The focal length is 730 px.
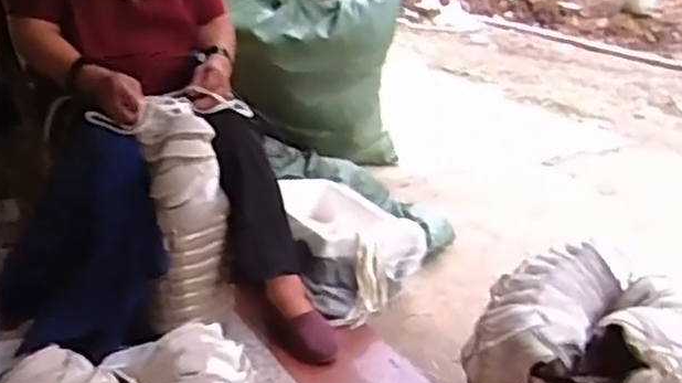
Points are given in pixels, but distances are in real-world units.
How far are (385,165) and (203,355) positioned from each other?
1.349 metres

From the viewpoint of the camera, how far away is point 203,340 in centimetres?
124.8

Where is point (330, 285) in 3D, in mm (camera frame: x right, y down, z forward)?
(-21, 193, 1492)

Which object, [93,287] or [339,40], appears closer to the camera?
[93,287]

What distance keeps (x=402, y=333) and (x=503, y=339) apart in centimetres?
48.5

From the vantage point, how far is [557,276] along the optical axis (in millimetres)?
1104

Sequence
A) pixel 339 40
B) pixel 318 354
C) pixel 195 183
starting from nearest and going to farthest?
pixel 195 183 → pixel 318 354 → pixel 339 40

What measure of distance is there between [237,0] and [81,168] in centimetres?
122.0

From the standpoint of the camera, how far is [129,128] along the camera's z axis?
51.46 inches

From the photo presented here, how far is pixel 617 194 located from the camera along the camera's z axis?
240.0cm

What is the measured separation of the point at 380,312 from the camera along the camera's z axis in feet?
5.072

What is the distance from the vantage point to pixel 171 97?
136.0 centimetres

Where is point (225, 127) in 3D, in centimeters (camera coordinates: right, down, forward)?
(-21.7, -12.0, 138.6)

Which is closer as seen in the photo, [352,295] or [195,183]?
[195,183]

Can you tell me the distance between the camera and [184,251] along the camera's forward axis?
135.0 cm

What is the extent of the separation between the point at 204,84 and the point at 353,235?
428mm

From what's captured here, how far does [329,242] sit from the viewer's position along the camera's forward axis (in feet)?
4.900

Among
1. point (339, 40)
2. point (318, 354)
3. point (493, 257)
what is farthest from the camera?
point (339, 40)

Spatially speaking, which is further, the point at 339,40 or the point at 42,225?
the point at 339,40

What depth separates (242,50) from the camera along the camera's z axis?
217.9 centimetres

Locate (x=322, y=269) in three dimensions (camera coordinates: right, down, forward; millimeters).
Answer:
(-37, 161, 1492)

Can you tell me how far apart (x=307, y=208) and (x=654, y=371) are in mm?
1033

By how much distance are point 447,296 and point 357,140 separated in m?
0.810
